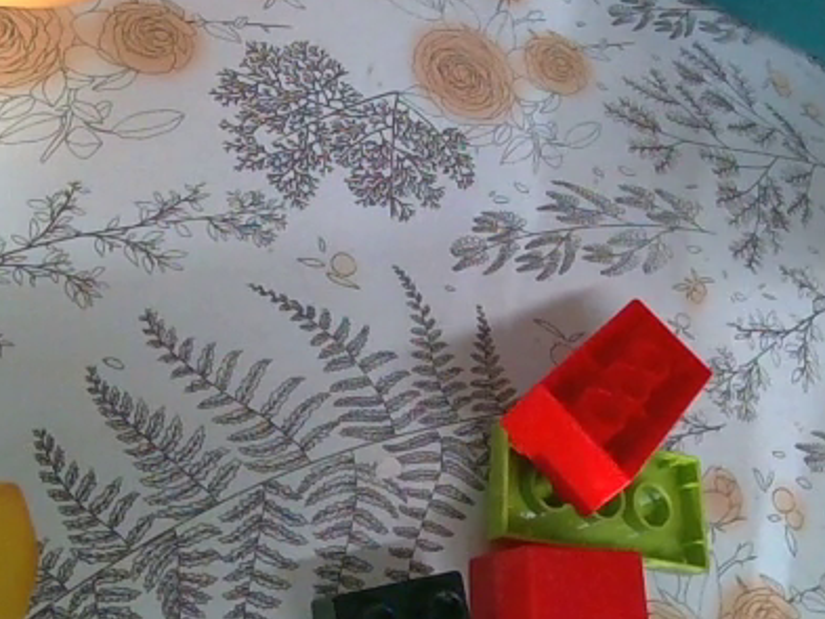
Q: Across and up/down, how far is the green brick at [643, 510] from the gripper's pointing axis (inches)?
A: right: 2.4 in / down: 4.1 in
